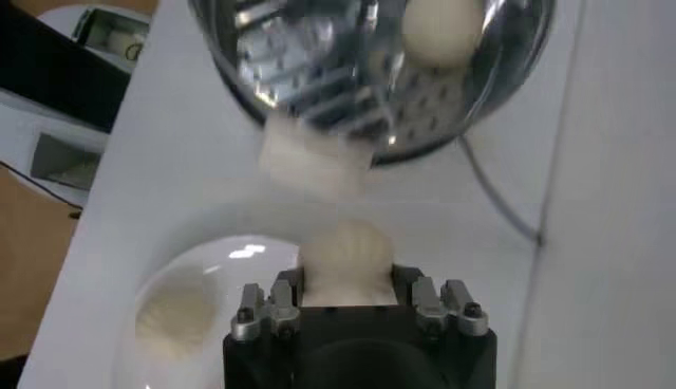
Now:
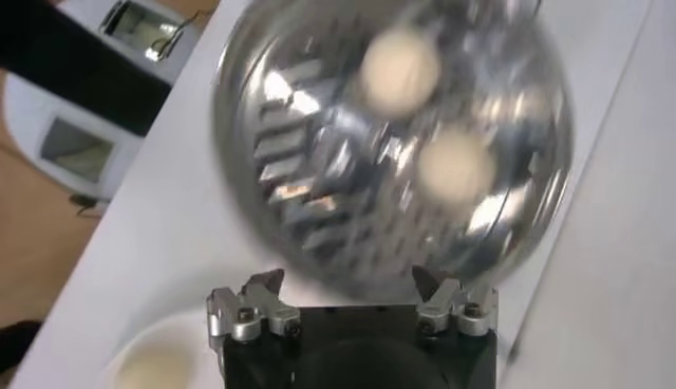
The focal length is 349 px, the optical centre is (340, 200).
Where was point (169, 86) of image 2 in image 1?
hidden
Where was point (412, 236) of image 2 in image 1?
[410, 105]
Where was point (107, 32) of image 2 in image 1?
[79, 42]
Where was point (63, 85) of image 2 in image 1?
[43, 88]
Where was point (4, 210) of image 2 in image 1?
[5, 243]
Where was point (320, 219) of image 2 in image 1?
[315, 97]
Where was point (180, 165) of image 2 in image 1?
[168, 109]
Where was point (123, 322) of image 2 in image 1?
[136, 273]
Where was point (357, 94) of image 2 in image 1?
out of view
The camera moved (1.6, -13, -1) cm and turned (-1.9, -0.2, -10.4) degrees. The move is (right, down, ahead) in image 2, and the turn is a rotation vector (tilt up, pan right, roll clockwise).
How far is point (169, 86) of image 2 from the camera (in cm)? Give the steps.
Same point in image 1: hidden, so can't triangulate
Estimated depth ≈ 96.3 cm
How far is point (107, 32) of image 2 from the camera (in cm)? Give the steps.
Same point in image 1: (79, 42)
Lens distortion: small
Corrected for the turn = (79, 42) rotated by (1.9, 0.2, 10.4) degrees = (111, -17)
Disparity in y = -17 − 32 = -49 px
Pixels from centre = -17 − 200 = -217 px
Depth = (focal length × move down − pixels from centre × move ahead) / disparity = (349 × (-13) − (-217) × (-1)) / (-49) = (-4537 − 217) / (-49) = -4754 / (-49) = 97.0 cm
